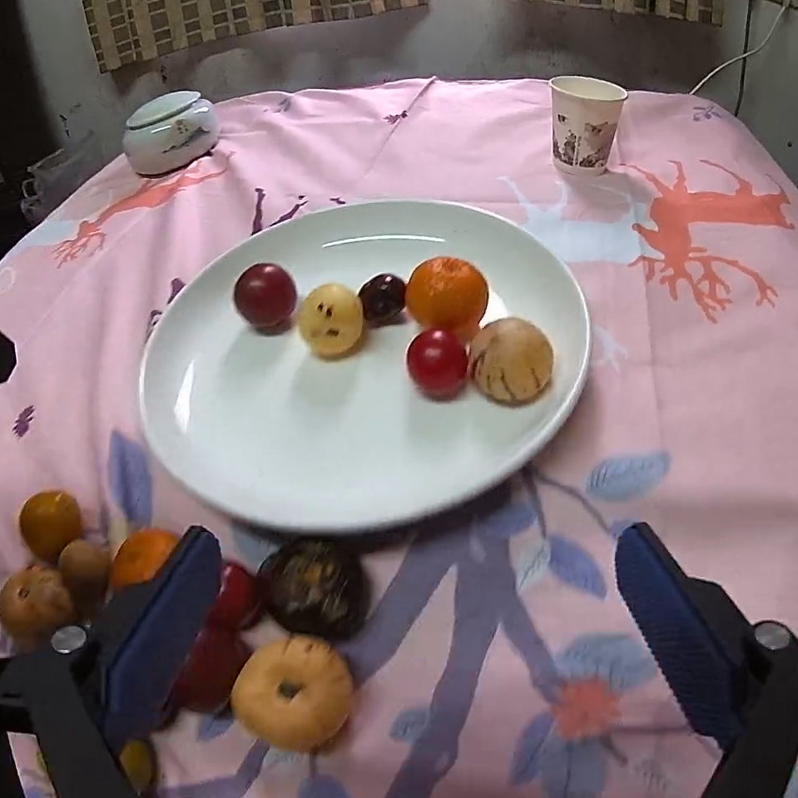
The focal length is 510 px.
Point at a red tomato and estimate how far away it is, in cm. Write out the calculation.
Position in the image: (435, 359)
Edges: (437, 329), (437, 398)
Apparent size = 398 - 329 = 69 px
Real size ≈ 3.5 cm
Depth = focal length × real size / apparent size = 510 × 3.5 / 69 = 25.9 cm
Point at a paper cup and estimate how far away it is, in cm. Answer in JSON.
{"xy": [587, 106], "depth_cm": 37.3}
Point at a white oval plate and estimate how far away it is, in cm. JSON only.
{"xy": [292, 441], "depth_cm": 25.9}
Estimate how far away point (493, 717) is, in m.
0.17
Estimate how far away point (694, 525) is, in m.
0.20
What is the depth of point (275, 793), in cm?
14.9
